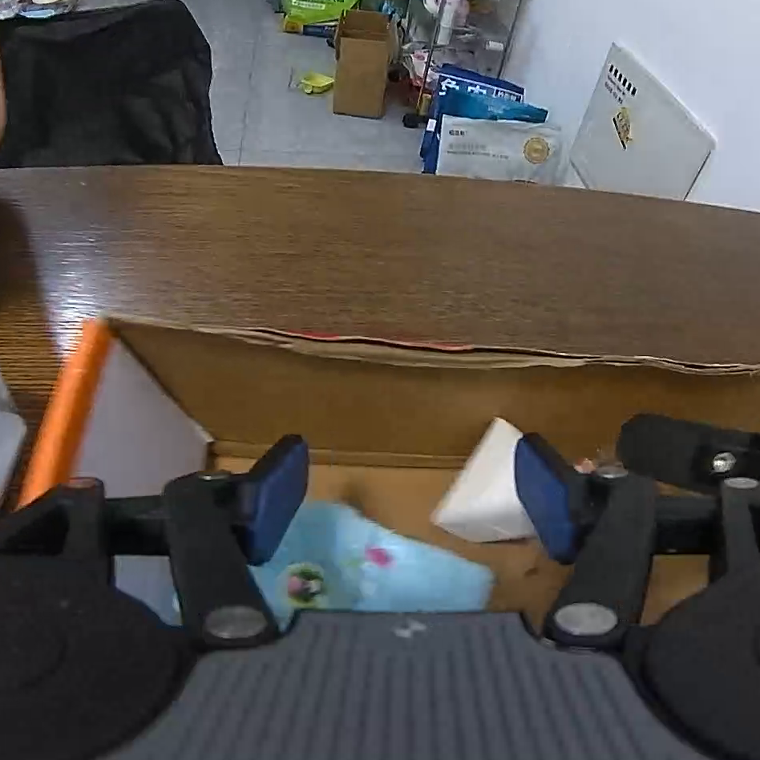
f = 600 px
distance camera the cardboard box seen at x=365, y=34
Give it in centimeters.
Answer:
182 cm.
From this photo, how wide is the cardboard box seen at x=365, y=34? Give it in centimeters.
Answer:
17 cm.
